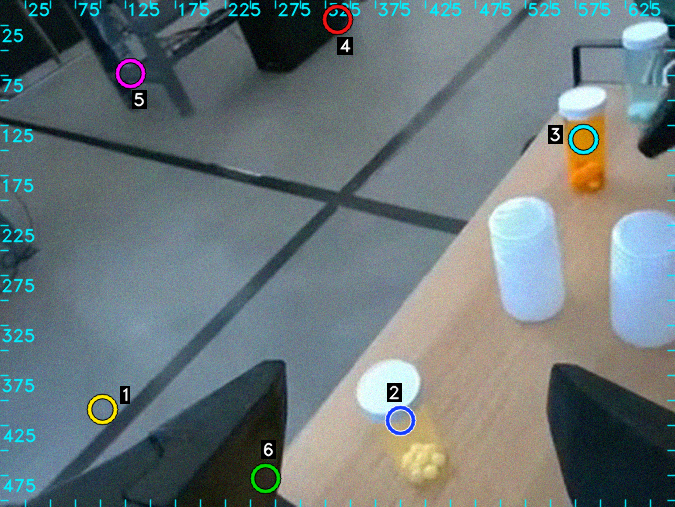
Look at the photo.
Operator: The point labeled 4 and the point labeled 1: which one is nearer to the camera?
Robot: The point labeled 1
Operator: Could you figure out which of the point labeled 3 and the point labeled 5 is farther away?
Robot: The point labeled 5
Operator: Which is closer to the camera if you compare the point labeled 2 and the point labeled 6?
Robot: The point labeled 6
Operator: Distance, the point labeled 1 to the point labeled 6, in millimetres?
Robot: 2000 mm
